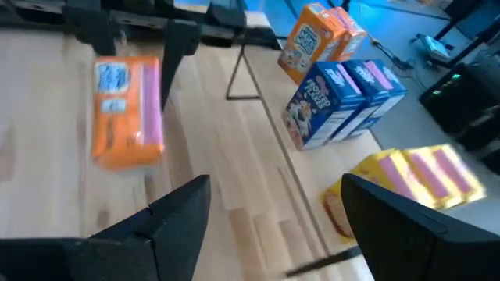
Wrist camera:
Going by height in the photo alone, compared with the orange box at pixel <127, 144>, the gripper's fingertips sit lower.
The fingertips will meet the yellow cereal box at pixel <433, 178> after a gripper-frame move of 18.7 cm right, 8.1 cm down and 15.1 cm forward.
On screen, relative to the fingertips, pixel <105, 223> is lower.
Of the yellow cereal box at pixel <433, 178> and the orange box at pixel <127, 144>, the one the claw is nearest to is the orange box.
